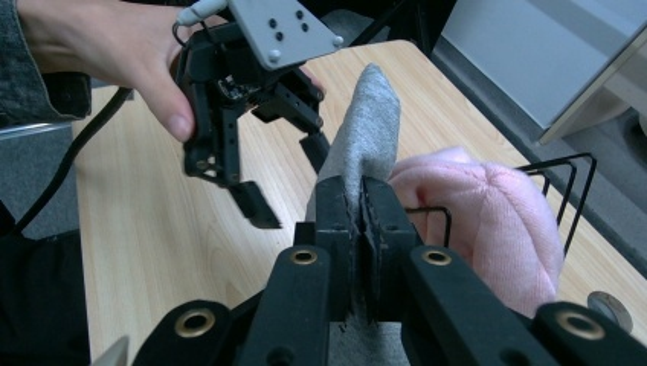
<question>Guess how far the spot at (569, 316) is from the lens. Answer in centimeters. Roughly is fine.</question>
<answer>5 cm</answer>
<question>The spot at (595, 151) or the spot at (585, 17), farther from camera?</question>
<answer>the spot at (595, 151)</answer>
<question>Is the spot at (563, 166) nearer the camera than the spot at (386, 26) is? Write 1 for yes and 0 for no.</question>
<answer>1</answer>
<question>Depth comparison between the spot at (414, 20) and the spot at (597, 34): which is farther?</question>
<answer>the spot at (414, 20)</answer>
